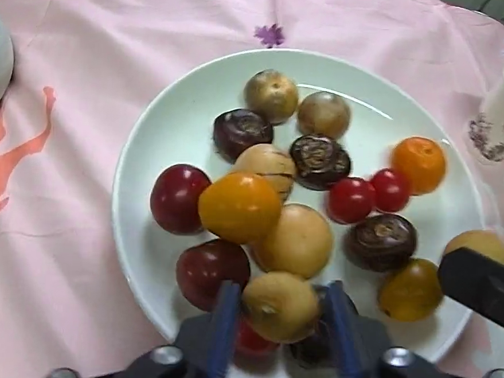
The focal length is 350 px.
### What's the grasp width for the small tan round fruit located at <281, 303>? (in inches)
It's about 1.0 inches across.

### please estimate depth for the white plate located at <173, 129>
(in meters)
Around 0.229 meters.

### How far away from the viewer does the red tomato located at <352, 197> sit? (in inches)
8.7 inches from the camera.

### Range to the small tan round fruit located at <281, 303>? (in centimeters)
Its depth is about 10.9 centimeters.

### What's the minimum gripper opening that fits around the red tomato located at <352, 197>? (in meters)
Looks like 0.032 meters.

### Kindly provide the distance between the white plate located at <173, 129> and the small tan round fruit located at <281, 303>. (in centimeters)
Straight line: 16.2 centimeters.

